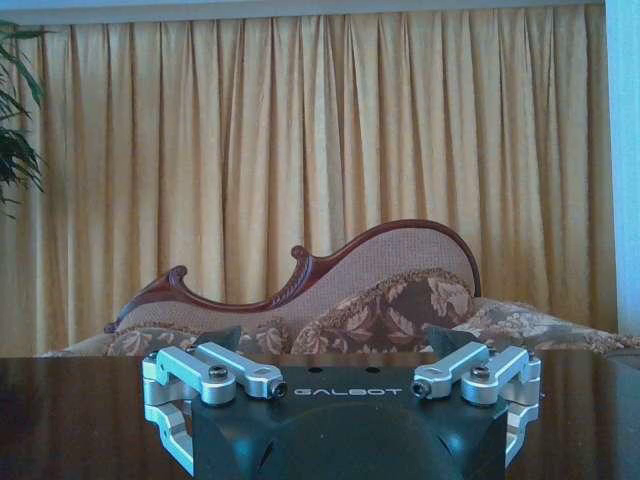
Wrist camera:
> How far off is the gold curtain @ (320, 150) from whoever took this picture?
7.5 feet
> hey which is further back, the sofa @ (330, 289) or the surface at (261, 298)
the surface at (261, 298)
> Next, the distance between the surface at (230, 259) and the surface at (446, 77).
5.5 feet
> Give me the range from the camera to the surface at (547, 238).
7.5 feet
> does the camera sit more than 10 feet from the surface at (320, 55)
(yes/no)
no
> I want to know how far the surface at (230, 259) is from the camera.
7.6 feet
> What distance separates the surface at (328, 25) from the camera?
7.6 feet
> How far away from the viewer does the surface at (446, 77) sit?
7.6 feet
